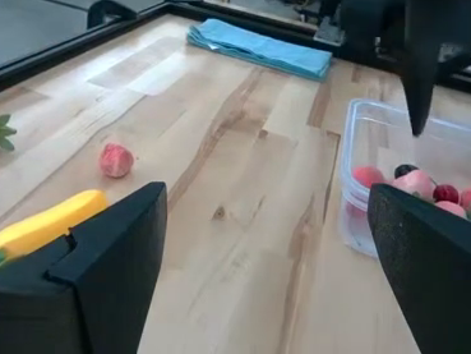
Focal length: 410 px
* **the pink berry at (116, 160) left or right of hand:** left
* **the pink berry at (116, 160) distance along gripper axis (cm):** 23
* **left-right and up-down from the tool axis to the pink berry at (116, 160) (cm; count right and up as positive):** -11, -9
